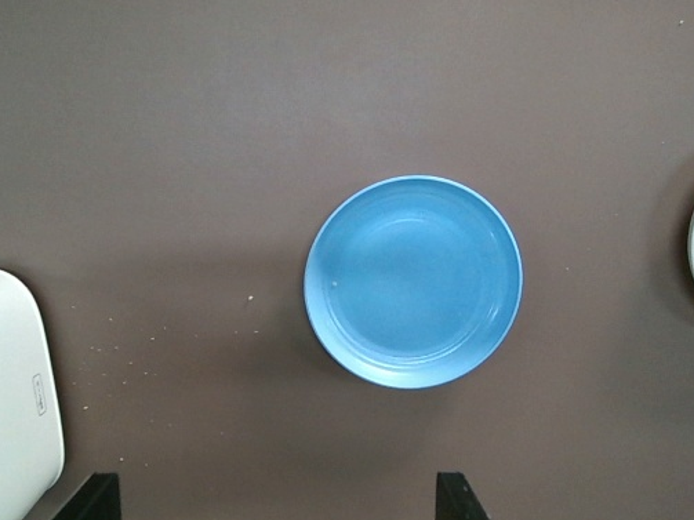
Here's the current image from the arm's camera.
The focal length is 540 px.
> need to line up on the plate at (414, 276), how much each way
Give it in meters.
Right: 0.105 m, up: 0.037 m
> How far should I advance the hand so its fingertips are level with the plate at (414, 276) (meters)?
~0.344 m
